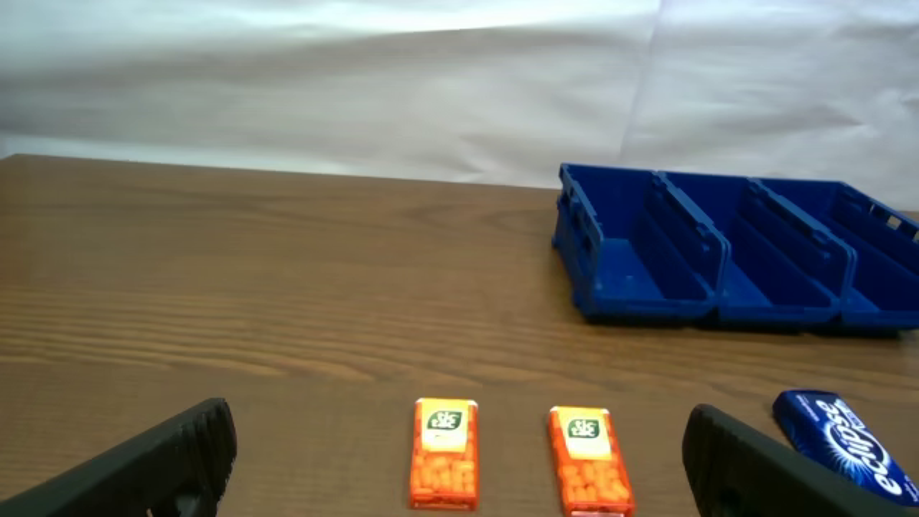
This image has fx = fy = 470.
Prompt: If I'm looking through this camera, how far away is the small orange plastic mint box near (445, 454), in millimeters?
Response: Somewhere near 259mm.

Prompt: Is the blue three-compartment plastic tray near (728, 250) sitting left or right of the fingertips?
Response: Right, I think.

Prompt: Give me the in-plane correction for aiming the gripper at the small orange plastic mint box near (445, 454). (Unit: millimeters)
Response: The offset is 9mm to the left and 138mm down.

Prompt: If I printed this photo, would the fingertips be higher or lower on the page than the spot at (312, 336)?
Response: In the photo, the fingertips appear lower than the spot at (312, 336).

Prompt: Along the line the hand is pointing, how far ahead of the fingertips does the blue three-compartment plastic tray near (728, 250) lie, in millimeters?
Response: 257mm more.

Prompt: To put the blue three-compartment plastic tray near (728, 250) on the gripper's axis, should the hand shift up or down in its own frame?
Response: In the gripper's own frame, the vertical direction toward the blue three-compartment plastic tray near (728, 250) is down.

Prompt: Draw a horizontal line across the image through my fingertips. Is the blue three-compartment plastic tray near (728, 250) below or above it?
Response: The blue three-compartment plastic tray near (728, 250) appears above the fingertips in the image.

